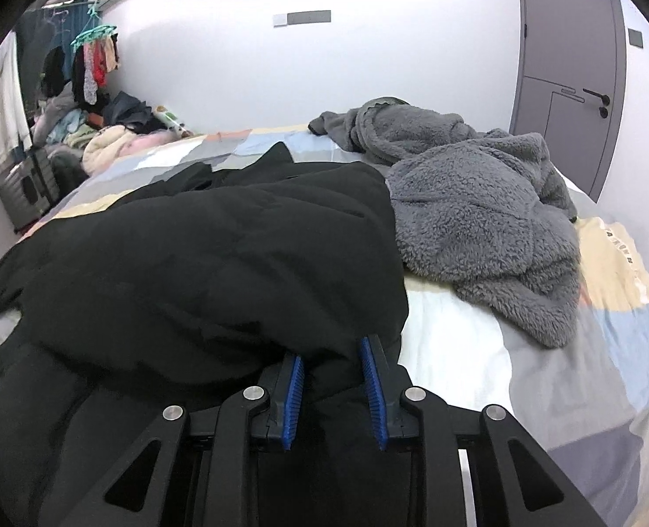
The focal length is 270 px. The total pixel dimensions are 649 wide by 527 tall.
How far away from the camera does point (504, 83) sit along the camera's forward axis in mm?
1168

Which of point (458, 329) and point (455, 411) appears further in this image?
point (458, 329)

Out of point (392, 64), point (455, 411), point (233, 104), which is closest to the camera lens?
point (455, 411)

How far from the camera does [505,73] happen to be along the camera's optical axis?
1117 mm

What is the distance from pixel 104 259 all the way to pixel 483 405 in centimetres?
27.6

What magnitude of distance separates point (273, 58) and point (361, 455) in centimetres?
181.8

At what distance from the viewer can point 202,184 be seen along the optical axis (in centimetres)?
35.9

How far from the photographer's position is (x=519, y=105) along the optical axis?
1196mm

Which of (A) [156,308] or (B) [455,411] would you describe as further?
(A) [156,308]

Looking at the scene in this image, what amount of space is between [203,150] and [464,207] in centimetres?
70.2

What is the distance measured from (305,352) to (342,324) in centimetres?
2.6

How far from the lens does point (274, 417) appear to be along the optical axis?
0.228 feet

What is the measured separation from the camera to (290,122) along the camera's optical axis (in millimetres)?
1570

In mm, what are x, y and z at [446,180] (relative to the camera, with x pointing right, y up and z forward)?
(133, 93, 265)

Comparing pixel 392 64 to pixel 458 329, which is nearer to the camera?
pixel 458 329

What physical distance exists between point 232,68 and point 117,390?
1.833 meters

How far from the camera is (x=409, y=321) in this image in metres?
0.223

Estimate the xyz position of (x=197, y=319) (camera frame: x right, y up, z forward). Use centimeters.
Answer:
(-6.0, -2.6, 11.5)

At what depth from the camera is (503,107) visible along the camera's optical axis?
1285mm

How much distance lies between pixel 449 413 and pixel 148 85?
2250 mm

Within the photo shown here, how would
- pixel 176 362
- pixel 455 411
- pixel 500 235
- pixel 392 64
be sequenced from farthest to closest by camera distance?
pixel 392 64 > pixel 500 235 > pixel 176 362 > pixel 455 411

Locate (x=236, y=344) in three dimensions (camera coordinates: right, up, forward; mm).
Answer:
(-41, -37, 116)

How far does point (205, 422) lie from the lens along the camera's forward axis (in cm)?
6.4
